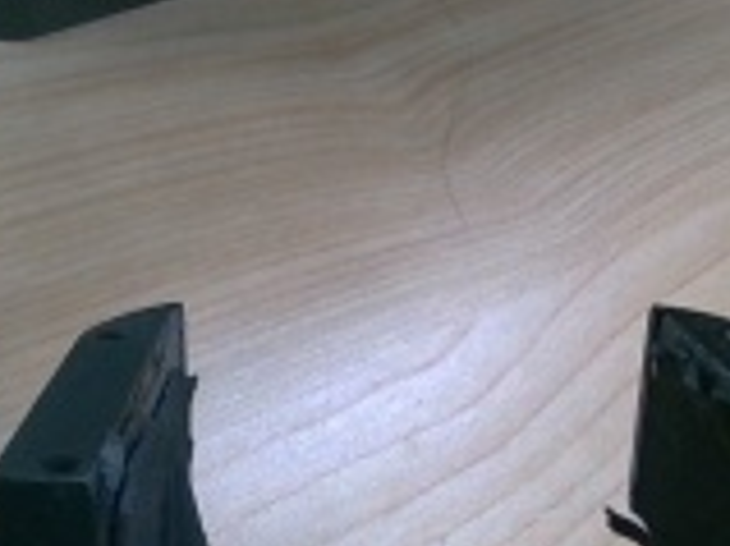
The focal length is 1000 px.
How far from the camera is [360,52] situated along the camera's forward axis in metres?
0.211

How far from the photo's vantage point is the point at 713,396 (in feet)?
0.294

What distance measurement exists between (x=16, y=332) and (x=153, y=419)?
72 mm

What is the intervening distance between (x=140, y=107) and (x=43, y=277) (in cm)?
4.1

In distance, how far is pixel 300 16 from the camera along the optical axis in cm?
21.1

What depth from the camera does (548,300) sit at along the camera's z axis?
0.193m

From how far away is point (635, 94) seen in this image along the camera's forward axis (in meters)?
0.234

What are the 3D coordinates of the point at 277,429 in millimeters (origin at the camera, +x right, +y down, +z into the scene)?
(-14, 25, 159)

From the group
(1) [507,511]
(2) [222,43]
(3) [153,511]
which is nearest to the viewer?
(3) [153,511]

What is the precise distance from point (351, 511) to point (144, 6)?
10.7 cm

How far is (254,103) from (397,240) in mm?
38

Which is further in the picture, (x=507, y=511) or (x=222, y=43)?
(x=222, y=43)

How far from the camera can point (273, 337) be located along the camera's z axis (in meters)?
0.168

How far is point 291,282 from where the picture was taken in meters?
0.175

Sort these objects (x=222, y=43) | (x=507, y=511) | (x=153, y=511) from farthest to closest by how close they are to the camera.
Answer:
1. (x=222, y=43)
2. (x=507, y=511)
3. (x=153, y=511)

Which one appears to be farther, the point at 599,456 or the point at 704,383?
the point at 599,456

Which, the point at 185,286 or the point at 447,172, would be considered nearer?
the point at 185,286

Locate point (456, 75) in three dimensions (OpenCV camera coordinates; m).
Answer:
(0.019, -0.041, 0.217)

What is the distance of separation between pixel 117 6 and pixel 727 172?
0.136 metres

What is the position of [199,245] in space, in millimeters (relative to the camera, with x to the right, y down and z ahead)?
(-29, -5, 173)

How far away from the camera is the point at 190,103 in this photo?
0.189 m

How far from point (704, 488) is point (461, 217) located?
0.364 ft

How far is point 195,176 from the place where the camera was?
180mm
